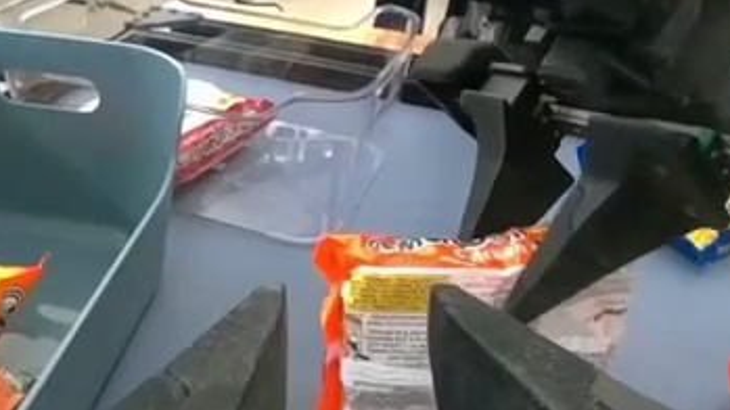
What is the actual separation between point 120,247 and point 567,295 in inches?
9.94

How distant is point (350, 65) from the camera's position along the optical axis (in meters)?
0.612

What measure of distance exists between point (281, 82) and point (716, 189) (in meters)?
0.418

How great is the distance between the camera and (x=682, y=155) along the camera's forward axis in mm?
221

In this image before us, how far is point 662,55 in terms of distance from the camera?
0.240 metres

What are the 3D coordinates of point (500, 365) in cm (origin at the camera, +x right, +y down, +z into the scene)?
(1.5, 1.8, 7.9)

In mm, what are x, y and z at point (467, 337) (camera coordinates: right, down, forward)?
(13, 17, 88)

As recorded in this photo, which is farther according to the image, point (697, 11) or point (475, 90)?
point (475, 90)

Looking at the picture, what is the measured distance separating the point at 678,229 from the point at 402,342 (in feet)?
0.347

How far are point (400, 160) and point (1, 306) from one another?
1.006 feet

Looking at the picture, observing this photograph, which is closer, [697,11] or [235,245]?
[697,11]

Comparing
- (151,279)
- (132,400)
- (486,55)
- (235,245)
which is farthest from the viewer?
(235,245)

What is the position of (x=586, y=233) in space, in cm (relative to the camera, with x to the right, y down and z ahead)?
(7.5, 1.0, 23.9)

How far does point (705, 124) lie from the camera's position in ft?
0.753

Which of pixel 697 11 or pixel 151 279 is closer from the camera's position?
pixel 697 11

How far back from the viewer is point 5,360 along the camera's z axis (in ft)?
0.979

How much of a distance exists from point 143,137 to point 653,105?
0.246 metres

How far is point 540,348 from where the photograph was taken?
84mm

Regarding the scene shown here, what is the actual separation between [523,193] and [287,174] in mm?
225

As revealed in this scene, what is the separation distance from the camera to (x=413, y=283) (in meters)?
0.237

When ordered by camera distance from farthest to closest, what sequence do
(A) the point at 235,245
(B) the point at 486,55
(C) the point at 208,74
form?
(C) the point at 208,74, (A) the point at 235,245, (B) the point at 486,55

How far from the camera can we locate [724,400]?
346 millimetres

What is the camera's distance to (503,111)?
0.272 m
